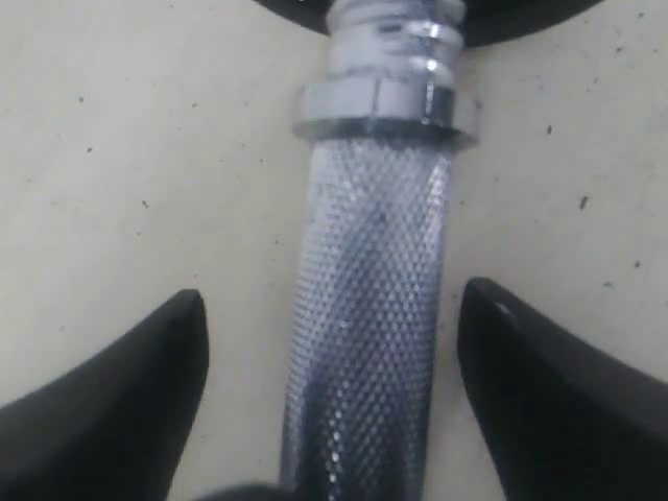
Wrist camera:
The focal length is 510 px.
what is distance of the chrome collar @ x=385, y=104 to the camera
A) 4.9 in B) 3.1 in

B

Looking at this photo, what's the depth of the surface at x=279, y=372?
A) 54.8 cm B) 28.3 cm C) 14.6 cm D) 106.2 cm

C

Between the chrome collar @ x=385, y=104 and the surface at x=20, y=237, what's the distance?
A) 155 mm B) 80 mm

A

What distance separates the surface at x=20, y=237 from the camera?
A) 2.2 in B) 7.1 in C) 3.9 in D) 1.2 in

B

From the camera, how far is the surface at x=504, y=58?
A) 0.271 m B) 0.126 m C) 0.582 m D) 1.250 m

B

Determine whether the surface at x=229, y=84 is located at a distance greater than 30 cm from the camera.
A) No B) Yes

A

